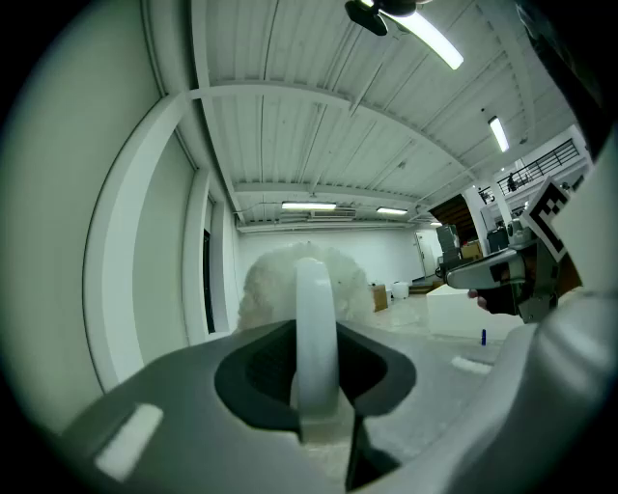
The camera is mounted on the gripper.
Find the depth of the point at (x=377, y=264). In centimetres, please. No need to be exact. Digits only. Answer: 428
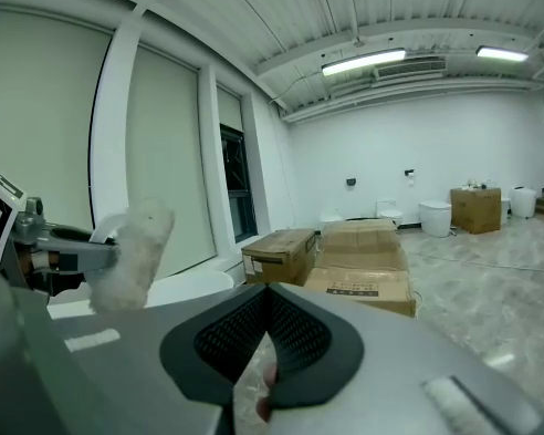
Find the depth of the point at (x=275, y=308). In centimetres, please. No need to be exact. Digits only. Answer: 10
